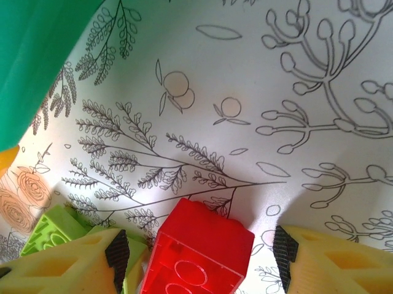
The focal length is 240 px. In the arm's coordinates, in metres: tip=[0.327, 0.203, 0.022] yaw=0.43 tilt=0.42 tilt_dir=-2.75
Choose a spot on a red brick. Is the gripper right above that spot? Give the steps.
Red brick: at (202, 235)
Going straight down, the gripper lands at: (201, 237)
Gap right in the picture ≈ 0.002 m
Gap up in the picture ≈ 0.008 m
Picture right, in the arm's axes = (cos(yaw), sin(yaw)) = (cos(0.43), sin(0.43)) = (0.909, 0.417)
Picture up, in the arm's axes = (-sin(yaw), cos(yaw)) = (-0.417, 0.909)
Move = gap right * picture right + gap up * picture up = 0.002 * (0.909, 0.417) + 0.008 * (-0.417, 0.909) = (-0.002, 0.008) m
Goal = tip + move = (0.327, 0.203) + (-0.002, 0.008) = (0.325, 0.211) m
Length of the move = sqrt((-0.002)^2 + 0.008^2) = 0.008 m
Lined up (within 0.02 m)? 0.008 < 0.02, so yes
